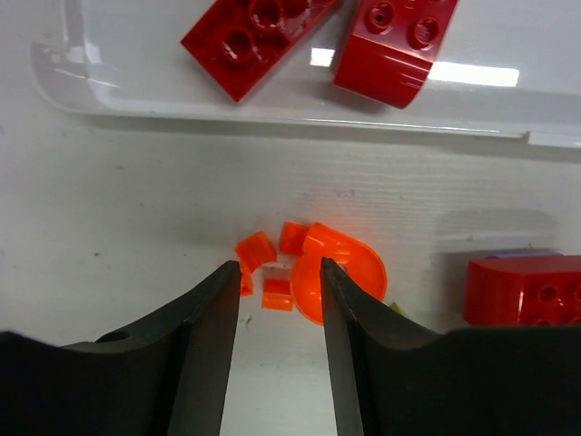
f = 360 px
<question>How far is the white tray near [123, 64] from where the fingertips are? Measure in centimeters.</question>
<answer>11.5</answer>
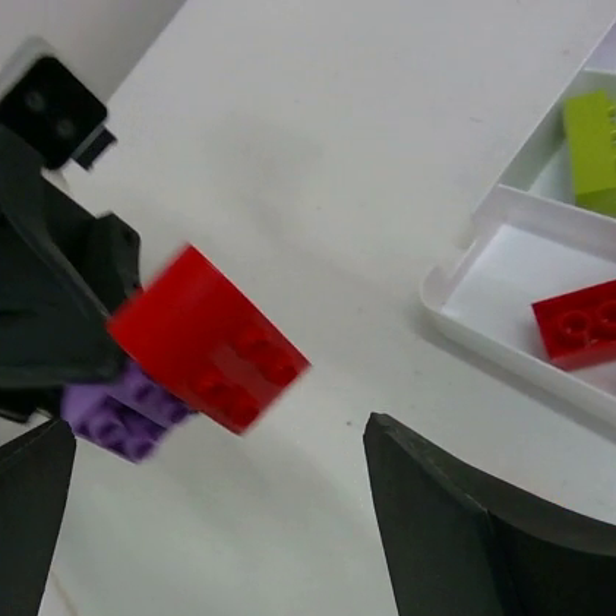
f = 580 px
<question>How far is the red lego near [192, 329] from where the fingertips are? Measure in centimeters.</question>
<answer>2.7</answer>
